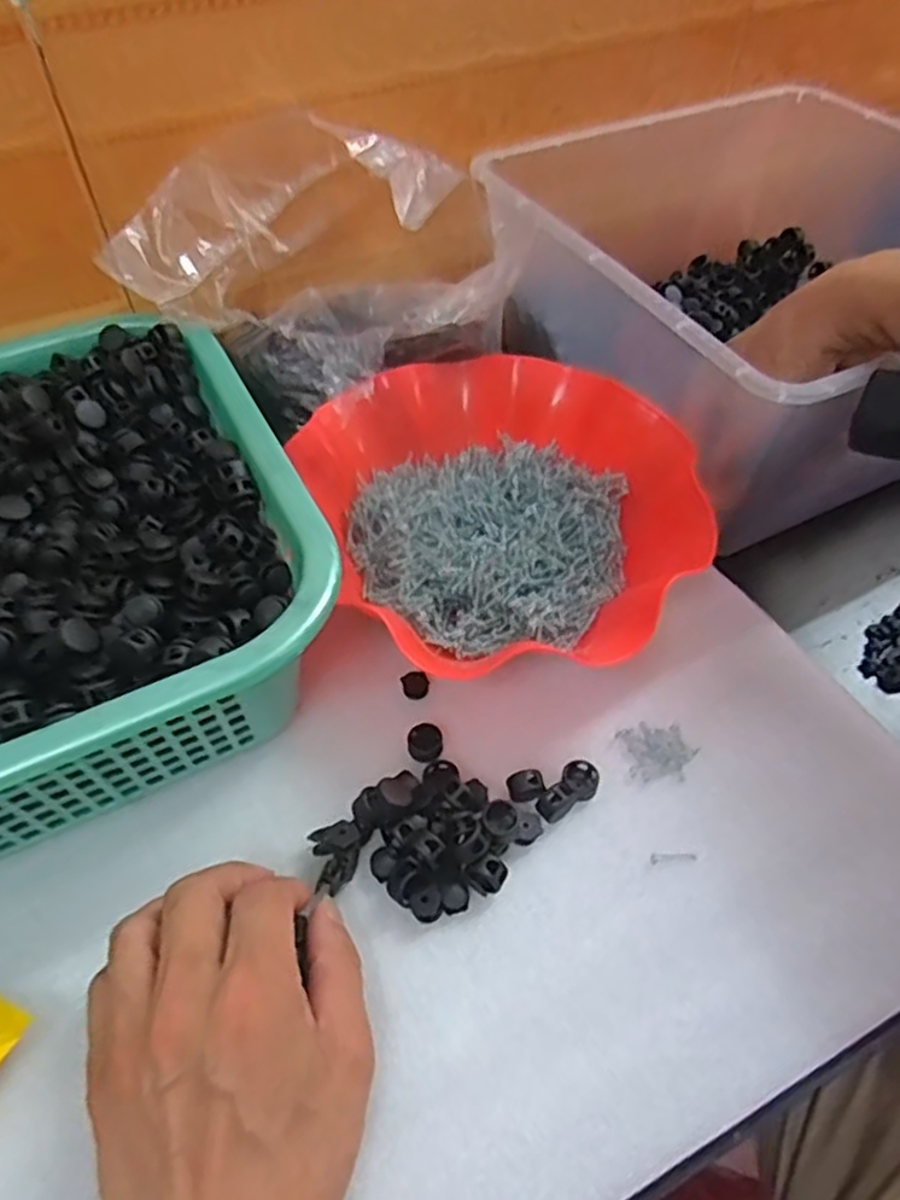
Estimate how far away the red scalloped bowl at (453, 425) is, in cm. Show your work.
Edge pixels: (318, 507), (713, 507)
Real size ≈ 22.0 cm
Size in the image = 713 - 318 = 395 px
Focal length ≈ 760 px
Distance = focal length · real size / size in the image = 760 · 22.0 / 395 = 42.3 cm
